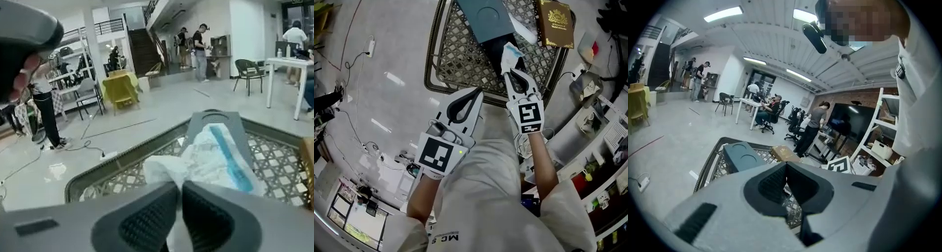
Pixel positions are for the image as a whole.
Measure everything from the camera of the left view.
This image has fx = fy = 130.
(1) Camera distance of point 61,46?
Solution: 310 cm.
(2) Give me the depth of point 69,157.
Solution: 164 cm.
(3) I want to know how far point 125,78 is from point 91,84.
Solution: 94 cm.
